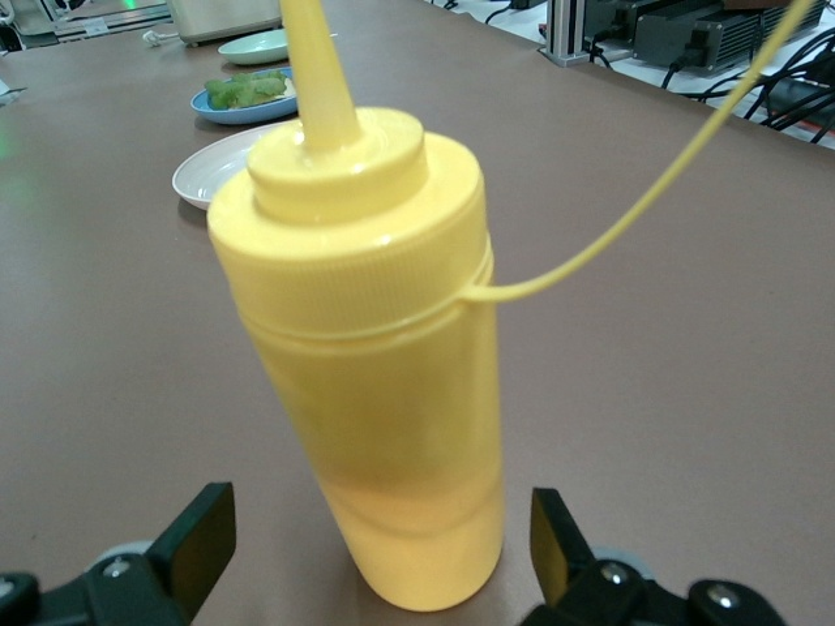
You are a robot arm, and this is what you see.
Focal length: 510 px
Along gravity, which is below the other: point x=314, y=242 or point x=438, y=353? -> point x=438, y=353
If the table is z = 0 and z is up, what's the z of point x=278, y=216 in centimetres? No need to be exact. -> roughly 17 cm
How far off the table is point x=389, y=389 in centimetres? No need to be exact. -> roughly 13 cm
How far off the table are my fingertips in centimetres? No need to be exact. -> roughly 6 cm
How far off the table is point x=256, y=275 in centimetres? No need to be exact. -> roughly 16 cm
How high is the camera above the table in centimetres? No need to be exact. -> roughly 21 cm
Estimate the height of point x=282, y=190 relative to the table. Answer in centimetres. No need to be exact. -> roughly 17 cm
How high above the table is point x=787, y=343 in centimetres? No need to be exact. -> roughly 0 cm
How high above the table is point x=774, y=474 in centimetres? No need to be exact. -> roughly 0 cm
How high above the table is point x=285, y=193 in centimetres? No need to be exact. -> roughly 17 cm
